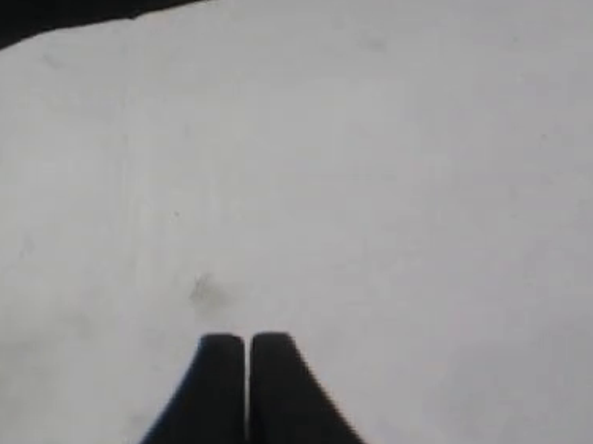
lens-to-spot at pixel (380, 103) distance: 41.8 cm
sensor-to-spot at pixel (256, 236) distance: 35.7 cm
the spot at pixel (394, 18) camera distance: 48.2 cm
